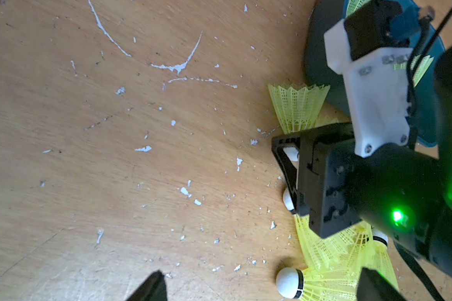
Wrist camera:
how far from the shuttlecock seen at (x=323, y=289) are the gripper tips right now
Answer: It measures 9.4 in.
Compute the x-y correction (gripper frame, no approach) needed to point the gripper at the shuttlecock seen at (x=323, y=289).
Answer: The gripper should go 3.0 in to the right and 7.5 in down.
